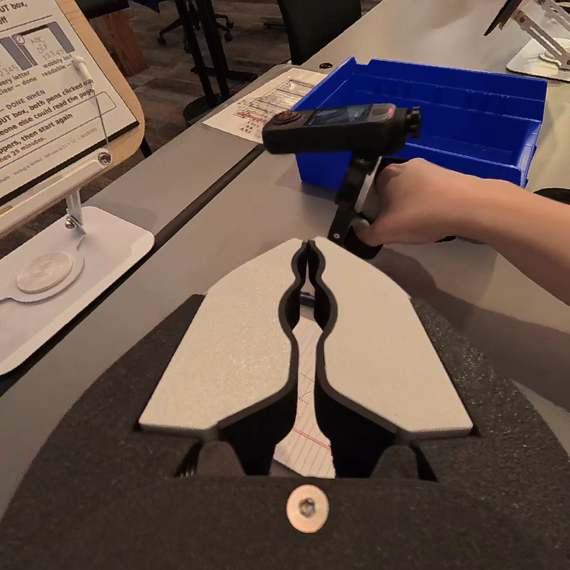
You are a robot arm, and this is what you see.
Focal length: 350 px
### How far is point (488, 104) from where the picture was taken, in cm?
46.1

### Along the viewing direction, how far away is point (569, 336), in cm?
31.6

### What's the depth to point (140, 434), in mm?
67

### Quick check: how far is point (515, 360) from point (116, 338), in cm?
39.6

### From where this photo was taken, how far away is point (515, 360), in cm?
31.2

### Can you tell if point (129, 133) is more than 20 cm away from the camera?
yes

